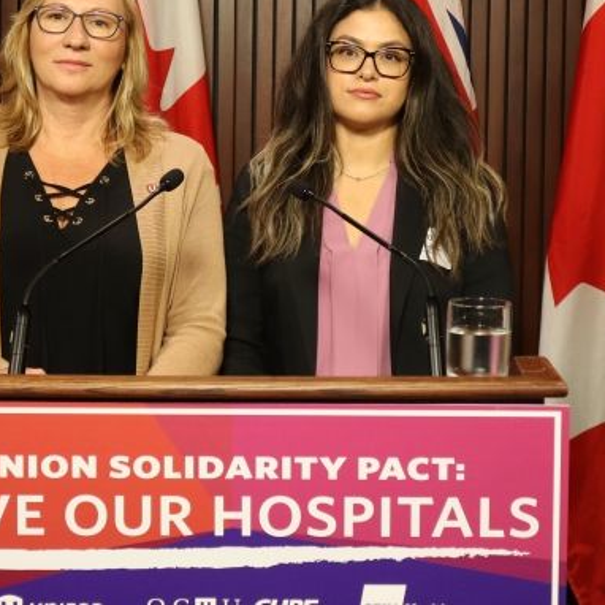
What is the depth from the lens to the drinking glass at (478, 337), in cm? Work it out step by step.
Edges: (478, 297), (478, 377)
Real span across the view ≈ 9.3 cm
Apparent span = 377 - 297 = 80 px
Focal length ≈ 1210 px
Depth = focal length × real span / apparent span = 1210 × 9.3 / 80 = 140.7 cm
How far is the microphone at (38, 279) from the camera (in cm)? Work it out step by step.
Edges: (178, 169), (7, 373)
Real span across the view ≈ 33.4 cm
Apparent span = √((178 - 7)² + (373 - 169)²) = 266 px
Depth = focal length × real span / apparent span = 1210 × 33.4 / 266 = 151.9 cm
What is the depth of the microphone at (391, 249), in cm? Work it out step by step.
Edges: (301, 188), (445, 375)
Real span across the view ≈ 31.2 cm
Apparent span = √((445 - 301)² + (375 - 188)²) = 236 px
Depth = focal length × real span / apparent span = 1210 × 31.2 / 236 = 160.0 cm
